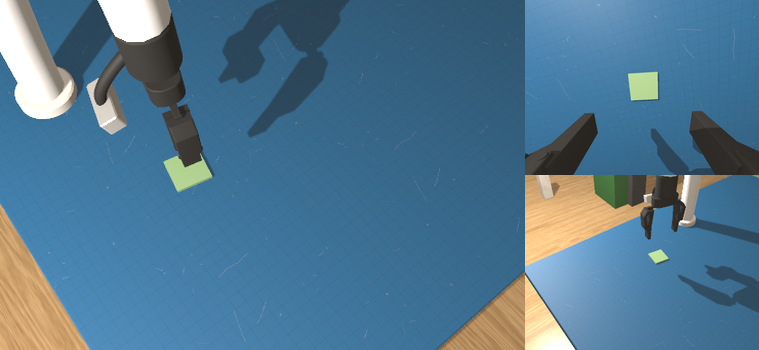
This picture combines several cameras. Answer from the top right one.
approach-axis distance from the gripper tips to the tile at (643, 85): 10.2 cm.
